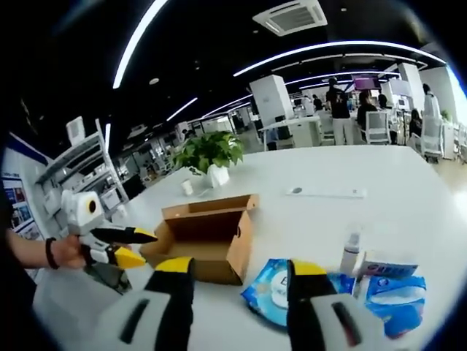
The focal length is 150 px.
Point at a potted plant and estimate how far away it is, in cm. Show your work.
Pixel: (211, 155)
Endpoints: (190, 138), (228, 167)
Size in pixels = √((228 − 190)² + (167 − 138)²) = 48 px
True size ≈ 23.5 cm
Depth = focal length × true size / size in pixels = 150 × 23.5 / 48 = 73.4 cm
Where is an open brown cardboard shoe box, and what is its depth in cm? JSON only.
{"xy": [206, 243], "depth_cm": 42.7}
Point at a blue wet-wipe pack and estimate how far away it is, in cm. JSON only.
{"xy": [281, 291], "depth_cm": 19.9}
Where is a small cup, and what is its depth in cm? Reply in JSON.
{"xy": [187, 187], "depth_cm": 85.6}
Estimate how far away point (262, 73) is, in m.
4.362
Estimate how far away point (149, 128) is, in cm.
487.0
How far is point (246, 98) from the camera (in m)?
5.367
